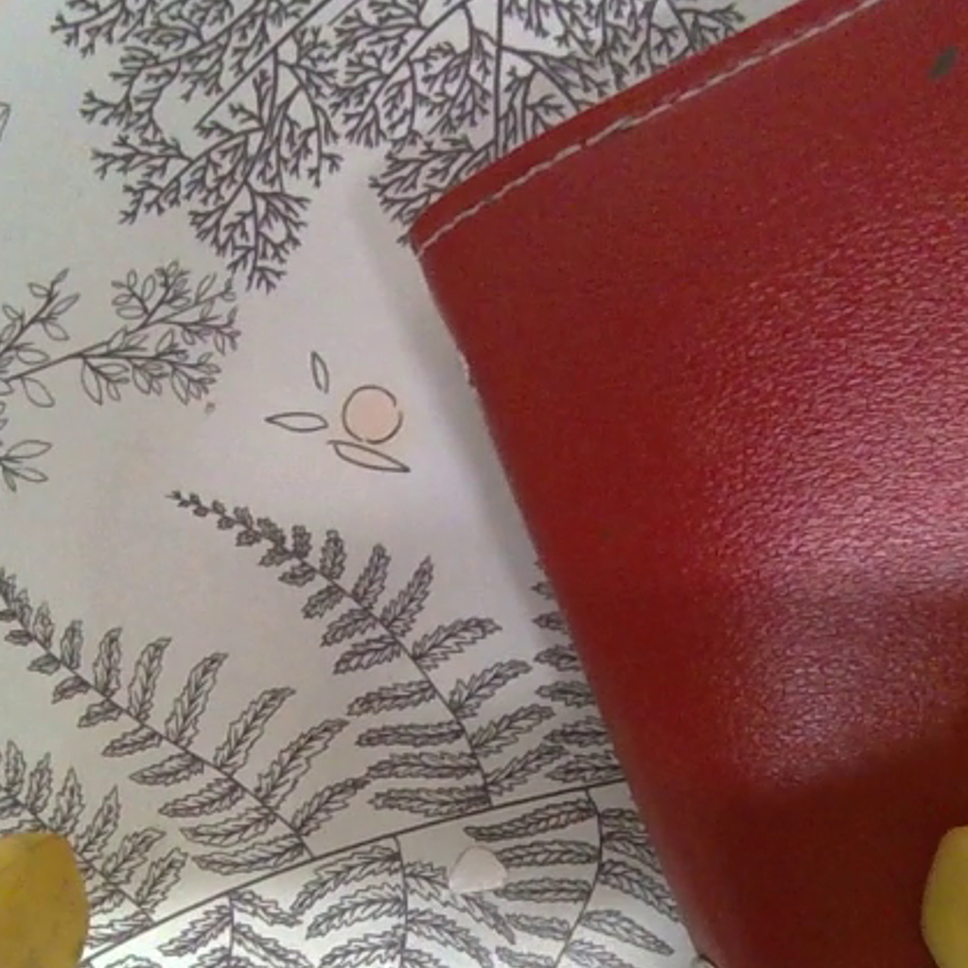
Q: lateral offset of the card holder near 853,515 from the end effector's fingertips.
right by 3.1 cm
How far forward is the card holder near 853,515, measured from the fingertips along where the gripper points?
1.1 cm
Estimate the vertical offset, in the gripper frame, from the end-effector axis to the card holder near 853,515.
up by 3.6 cm
